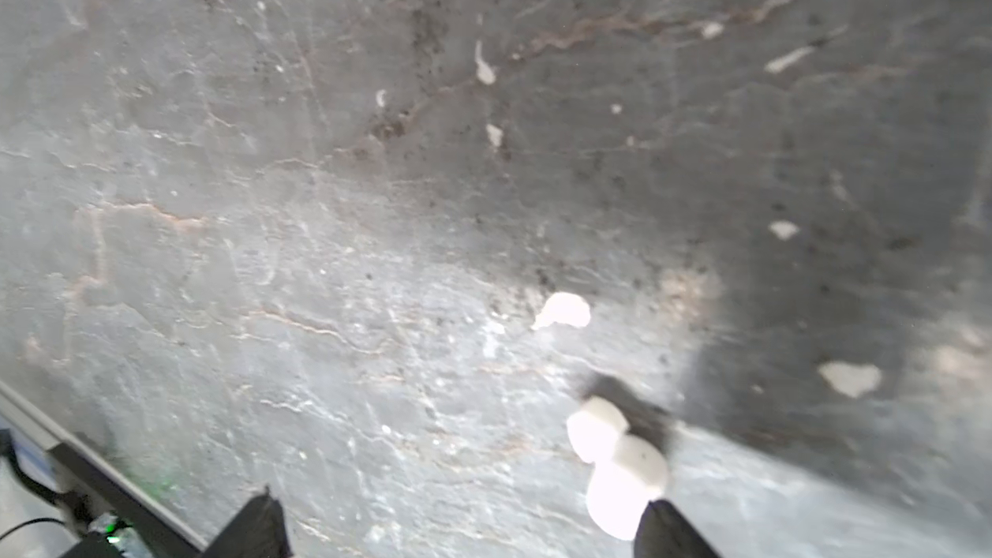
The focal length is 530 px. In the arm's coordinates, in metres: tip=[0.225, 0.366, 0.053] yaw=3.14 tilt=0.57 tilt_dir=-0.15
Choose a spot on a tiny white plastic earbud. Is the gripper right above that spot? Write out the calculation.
Tiny white plastic earbud: at (618, 466)
Where the gripper would land: (549, 388)
Gap right in the image ≈ 0.019 m
Gap up in the image ≈ -0.008 m
Image right, in the arm's axes = (cos(yaw), sin(yaw)) = (cos(3.14), sin(3.14)) = (-1.000, 0.002)
Image up, in the arm's axes = (-sin(yaw), cos(yaw)) = (-0.002, -1.000)
Move = gap right * image right + gap up * image up = 0.019 * (-1.000, 0.002) + (-0.008) * (-0.002, -1.000) = (-0.019, 0.008) m
New position = tip + move = (0.225, 0.366) + (-0.019, 0.008) = (0.206, 0.374) m
Distance to move = sqrt((-0.019)^2 + 0.008^2) = 0.021 m
Lined up (within 0.02 m)? 0.021 >= 0.02, so no
